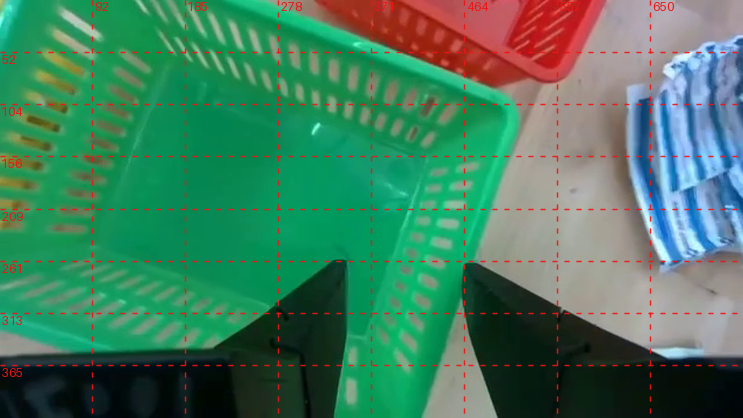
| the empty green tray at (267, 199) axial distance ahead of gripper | 6.0 cm |
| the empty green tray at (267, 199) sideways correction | left by 5.7 cm |
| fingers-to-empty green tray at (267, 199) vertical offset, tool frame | up by 0.5 cm |
